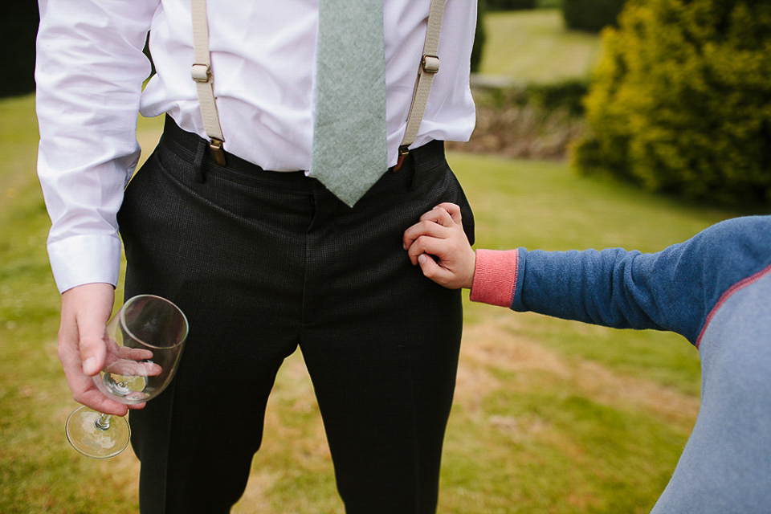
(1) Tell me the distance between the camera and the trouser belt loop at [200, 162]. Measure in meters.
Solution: 0.836m.
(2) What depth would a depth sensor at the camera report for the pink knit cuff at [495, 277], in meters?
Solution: 0.923m.
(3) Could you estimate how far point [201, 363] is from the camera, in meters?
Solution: 0.875m.
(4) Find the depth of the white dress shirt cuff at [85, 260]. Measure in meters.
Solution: 0.831m.
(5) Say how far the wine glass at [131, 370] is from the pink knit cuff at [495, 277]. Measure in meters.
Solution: 0.418m.
